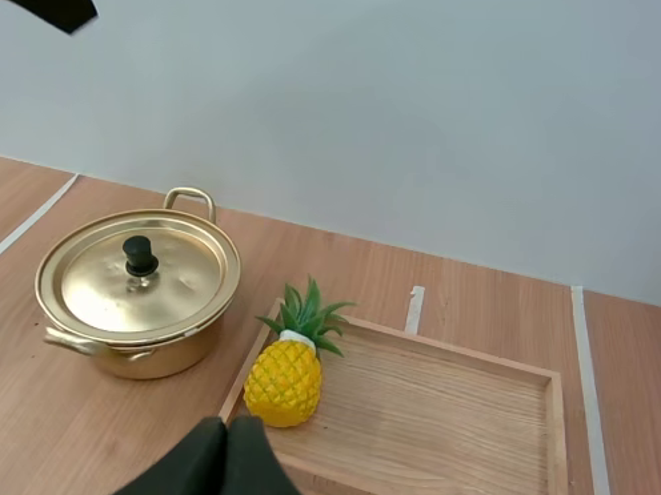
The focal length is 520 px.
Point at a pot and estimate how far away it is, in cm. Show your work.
Position in the image: (135, 290)
Opposite edges: (45, 334), (238, 254)
Span in pixels = √((238 − 45)² + (334 − 254)²) = 209 px
Actual span ≈ 17.1 cm
Distance = focal length × actual span ÷ span in pixels = 520 × 17.1 ÷ 209 = 42.5 cm
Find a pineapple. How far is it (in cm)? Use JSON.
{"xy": [283, 381], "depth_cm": 37.4}
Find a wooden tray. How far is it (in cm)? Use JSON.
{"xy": [435, 434], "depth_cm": 41.2}
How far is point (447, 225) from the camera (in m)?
0.552
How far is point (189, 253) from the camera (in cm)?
46.1
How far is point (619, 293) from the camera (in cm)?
54.2
